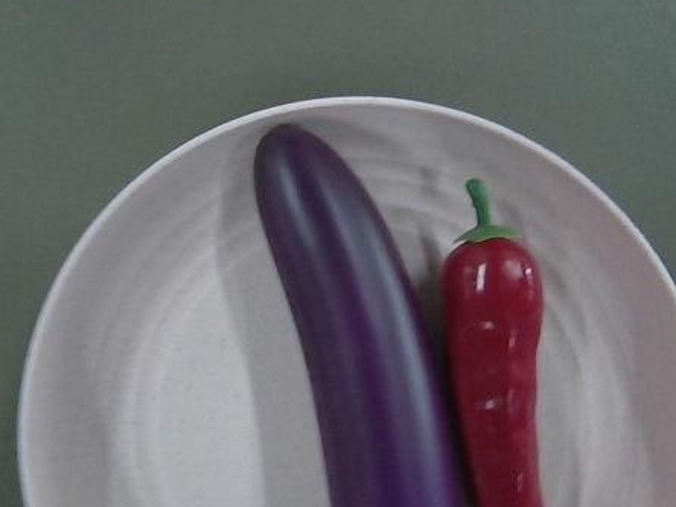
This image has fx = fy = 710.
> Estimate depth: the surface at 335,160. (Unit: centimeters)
22 centimeters.
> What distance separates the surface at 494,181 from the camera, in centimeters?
23 centimeters.
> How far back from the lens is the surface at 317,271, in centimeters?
21 centimeters.
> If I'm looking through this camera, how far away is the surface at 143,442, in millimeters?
235 millimeters.
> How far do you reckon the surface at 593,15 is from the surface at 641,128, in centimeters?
4 centimeters.
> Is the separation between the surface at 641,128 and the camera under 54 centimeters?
Yep.
